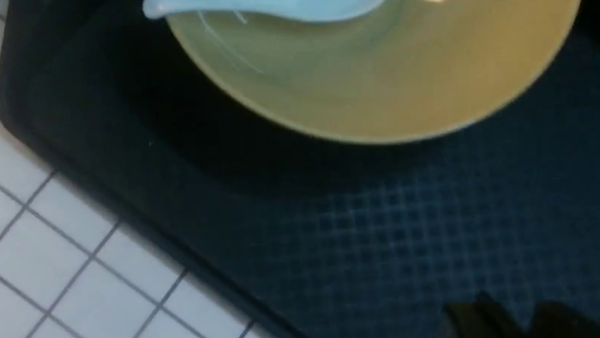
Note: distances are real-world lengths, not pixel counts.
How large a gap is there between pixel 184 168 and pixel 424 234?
0.146m

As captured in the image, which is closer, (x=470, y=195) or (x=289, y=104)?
(x=289, y=104)

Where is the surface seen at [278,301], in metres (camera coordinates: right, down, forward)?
(-0.012, 0.075, 0.385)

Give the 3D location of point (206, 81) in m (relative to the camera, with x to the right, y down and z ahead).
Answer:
(-0.057, -0.053, 0.407)

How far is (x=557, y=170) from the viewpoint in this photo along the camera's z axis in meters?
0.423

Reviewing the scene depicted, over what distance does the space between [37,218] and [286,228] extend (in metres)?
0.144

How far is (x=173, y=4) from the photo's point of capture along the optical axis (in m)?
0.319

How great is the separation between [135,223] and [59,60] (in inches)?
4.27

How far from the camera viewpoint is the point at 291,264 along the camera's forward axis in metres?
0.391

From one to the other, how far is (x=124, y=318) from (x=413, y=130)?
0.190m

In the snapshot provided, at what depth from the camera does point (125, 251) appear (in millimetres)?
384

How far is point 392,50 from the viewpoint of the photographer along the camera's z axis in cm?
39.9

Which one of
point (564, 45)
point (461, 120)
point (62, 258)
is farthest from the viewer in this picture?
point (564, 45)

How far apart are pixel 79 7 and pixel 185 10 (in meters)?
0.089

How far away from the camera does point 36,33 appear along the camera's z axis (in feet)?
1.233

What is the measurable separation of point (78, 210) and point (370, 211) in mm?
171

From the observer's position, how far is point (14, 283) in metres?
0.373

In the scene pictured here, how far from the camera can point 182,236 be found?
1.268 feet

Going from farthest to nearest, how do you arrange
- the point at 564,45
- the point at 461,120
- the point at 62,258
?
1. the point at 564,45
2. the point at 62,258
3. the point at 461,120

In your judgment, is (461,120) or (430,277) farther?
(430,277)

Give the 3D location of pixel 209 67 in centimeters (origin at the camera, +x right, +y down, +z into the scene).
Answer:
(-4.4, -5.0, 33.0)

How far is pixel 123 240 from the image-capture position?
38.5 centimetres
